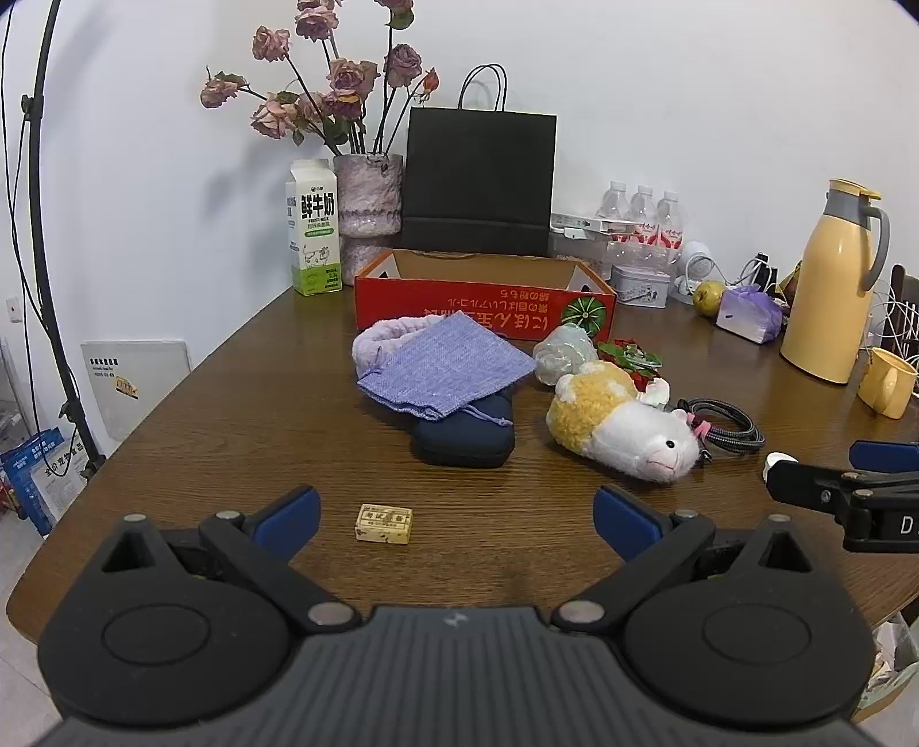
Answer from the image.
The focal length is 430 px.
Prompt: What would a ruler say the small yellow box near (383, 523) is, lengthwise? Answer in centimetres.
Response: 3.2

Prompt: Which is nearer to us in this shot, the small yellow box near (383, 523) or the red cardboard box near (482, 299)?
Response: small yellow box

Prompt: Which is closer to the camera if you compare the purple cloth pouch near (445, 368) and the dark blue case near (468, 433)?
Response: dark blue case

